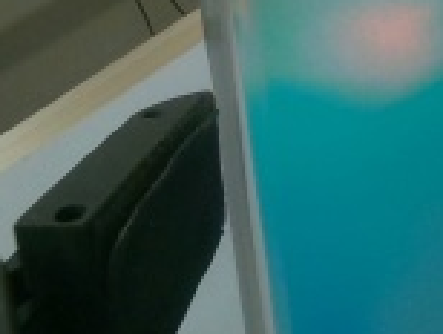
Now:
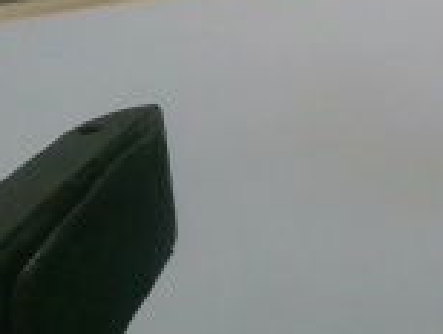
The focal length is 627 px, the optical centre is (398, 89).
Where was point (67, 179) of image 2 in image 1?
on the gripper
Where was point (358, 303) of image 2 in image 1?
out of view
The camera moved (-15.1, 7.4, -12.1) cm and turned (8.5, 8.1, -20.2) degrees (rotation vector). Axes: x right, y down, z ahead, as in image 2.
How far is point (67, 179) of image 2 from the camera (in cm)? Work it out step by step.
Same point in image 1: it moves with the camera, so can't triangulate
Estimated depth ~ 7.0 cm
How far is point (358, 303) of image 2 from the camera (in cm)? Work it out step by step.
Same point in image 1: out of view, so can't triangulate
Estimated depth ~ 19.9 cm
